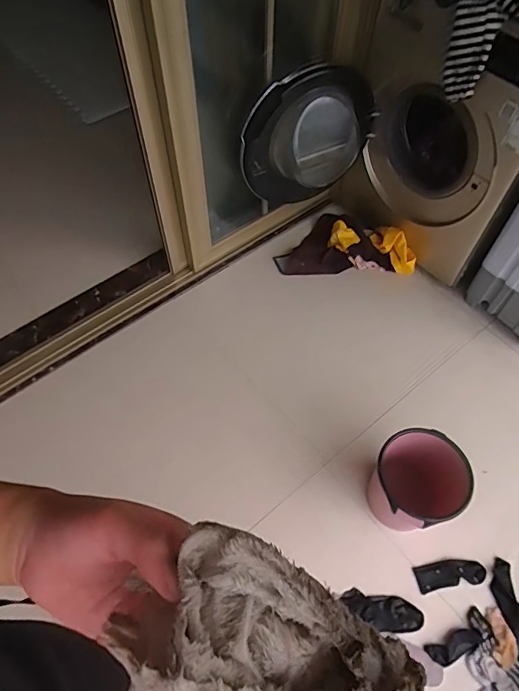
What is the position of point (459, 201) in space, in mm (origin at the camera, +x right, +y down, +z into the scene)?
(610, -438, 1414)

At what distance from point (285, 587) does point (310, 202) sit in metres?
1.69

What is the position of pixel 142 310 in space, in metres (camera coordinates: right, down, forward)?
(-0.416, -0.124, 1.648)

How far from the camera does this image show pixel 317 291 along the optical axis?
66.64 inches

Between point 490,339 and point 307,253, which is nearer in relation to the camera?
point 490,339

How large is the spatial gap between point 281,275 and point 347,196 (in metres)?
0.40

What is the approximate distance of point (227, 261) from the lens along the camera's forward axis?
68.78 inches

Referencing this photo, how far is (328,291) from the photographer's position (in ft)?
5.55

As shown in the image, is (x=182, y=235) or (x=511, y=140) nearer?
(x=511, y=140)

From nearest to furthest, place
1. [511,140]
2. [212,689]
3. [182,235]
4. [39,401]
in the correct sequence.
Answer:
[212,689] < [511,140] < [39,401] < [182,235]

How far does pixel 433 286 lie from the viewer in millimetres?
1666

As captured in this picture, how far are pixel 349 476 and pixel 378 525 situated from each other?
149 mm

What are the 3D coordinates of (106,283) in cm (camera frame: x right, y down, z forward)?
(-55.6, -22.6, 168.9)

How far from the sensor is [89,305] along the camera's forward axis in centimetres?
164.5

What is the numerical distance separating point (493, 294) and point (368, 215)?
1.865ft

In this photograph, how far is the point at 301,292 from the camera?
5.563ft

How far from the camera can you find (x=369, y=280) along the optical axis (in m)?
1.69

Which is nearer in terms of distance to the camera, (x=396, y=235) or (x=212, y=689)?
(x=212, y=689)

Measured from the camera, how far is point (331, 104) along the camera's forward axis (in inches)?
52.25

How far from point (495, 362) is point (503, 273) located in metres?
0.29

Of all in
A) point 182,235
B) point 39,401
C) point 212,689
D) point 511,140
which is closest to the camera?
point 212,689

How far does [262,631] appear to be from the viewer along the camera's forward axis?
0.675ft

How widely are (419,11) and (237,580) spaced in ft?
4.61
